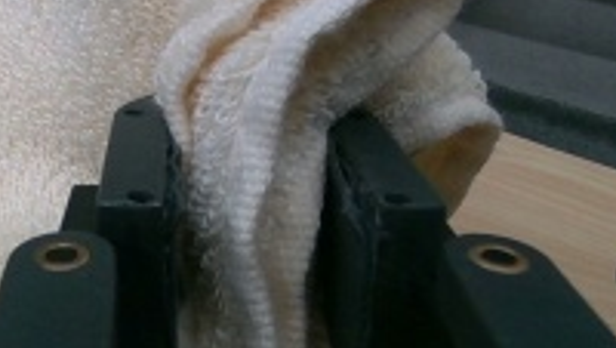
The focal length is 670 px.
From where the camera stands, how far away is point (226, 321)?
80mm

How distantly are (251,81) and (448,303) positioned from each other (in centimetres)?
3.1

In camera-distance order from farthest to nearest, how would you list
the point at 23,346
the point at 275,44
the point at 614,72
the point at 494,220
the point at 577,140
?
the point at 614,72, the point at 577,140, the point at 494,220, the point at 275,44, the point at 23,346

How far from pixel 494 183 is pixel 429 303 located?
41.2 cm

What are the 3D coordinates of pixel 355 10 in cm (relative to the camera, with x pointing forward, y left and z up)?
(7.6, -0.5, 1.8)

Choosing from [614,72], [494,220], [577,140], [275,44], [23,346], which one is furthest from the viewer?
[614,72]

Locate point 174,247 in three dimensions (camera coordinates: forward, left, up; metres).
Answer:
(0.079, 0.016, -0.009)

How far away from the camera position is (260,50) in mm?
77

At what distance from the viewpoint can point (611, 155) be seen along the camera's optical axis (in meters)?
1.359

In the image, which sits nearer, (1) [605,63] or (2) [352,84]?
(2) [352,84]

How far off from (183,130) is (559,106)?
146.9 cm

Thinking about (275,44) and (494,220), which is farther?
(494,220)

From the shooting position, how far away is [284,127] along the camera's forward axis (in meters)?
0.079

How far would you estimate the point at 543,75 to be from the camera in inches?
59.84

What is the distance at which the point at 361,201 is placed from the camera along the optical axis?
77mm

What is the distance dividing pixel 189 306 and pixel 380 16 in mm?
43

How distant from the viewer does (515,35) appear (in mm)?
1625

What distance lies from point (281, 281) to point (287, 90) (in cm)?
2.2

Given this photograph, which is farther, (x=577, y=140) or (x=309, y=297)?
(x=577, y=140)

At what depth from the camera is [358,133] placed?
3.37 inches

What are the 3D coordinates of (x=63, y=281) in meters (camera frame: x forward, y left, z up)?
(0.062, 0.023, -0.010)

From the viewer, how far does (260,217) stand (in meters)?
0.076

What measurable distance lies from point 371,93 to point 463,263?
0.095 ft
